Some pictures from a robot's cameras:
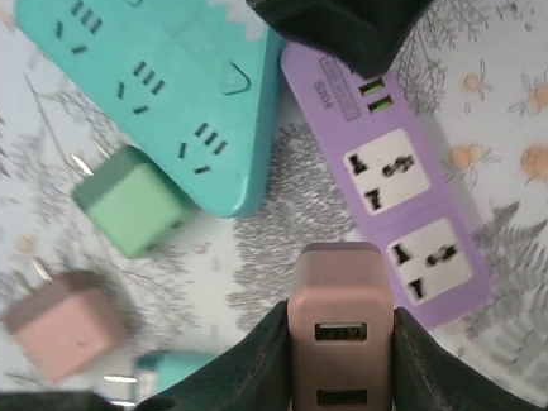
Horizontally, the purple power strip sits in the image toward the right.
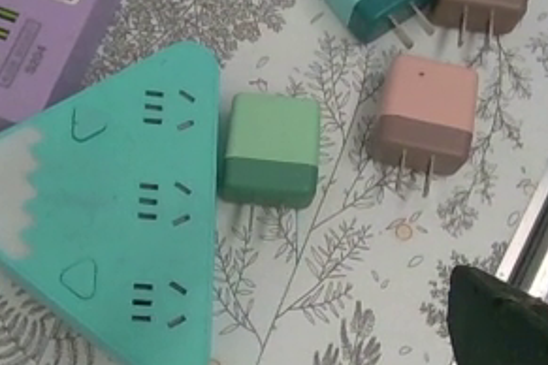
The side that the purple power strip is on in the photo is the left.
